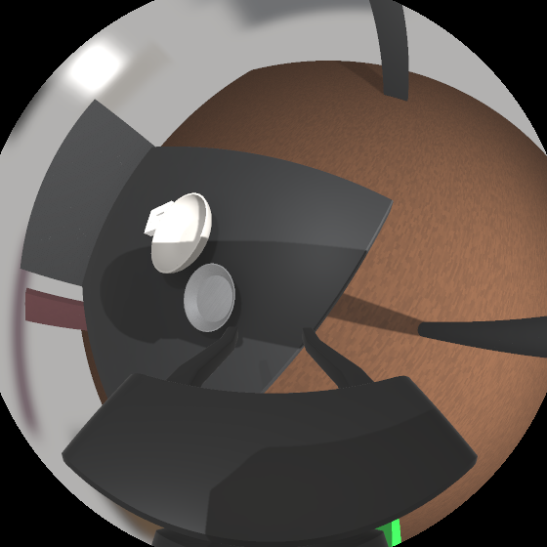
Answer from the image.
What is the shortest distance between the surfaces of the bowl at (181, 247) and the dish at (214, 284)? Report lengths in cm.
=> About 1.3 cm.
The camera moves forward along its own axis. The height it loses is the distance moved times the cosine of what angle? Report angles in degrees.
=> About 26 deg.
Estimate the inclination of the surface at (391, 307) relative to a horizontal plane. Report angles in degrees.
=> About 0 deg.
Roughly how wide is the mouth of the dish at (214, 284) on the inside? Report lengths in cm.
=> About 8.9 cm.
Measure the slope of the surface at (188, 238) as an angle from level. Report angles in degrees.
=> About 0 deg.
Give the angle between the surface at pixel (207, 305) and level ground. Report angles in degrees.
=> About 0 deg.
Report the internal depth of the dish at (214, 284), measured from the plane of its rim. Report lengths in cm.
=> About 1.5 cm.
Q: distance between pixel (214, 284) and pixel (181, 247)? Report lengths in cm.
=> About 11.3 cm.
